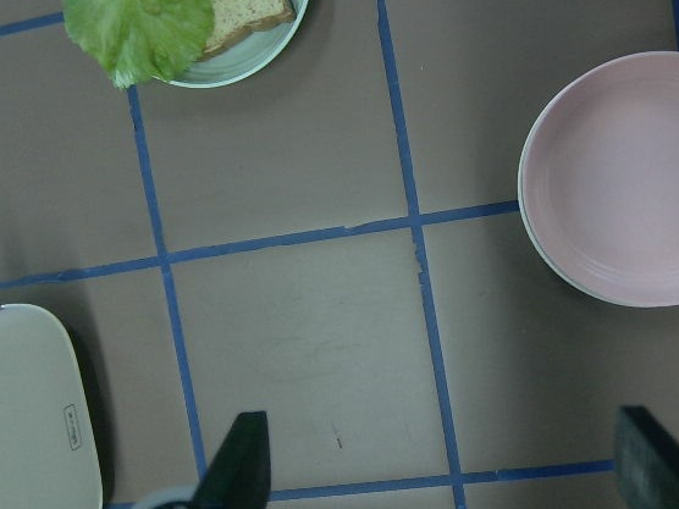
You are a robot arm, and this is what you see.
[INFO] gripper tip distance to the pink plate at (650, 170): 386 mm.
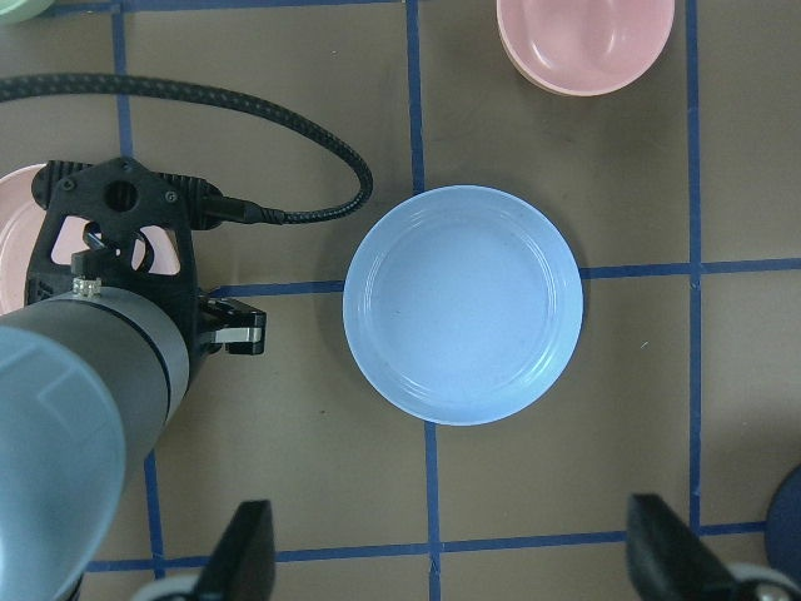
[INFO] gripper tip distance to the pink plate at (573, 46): 440 mm.
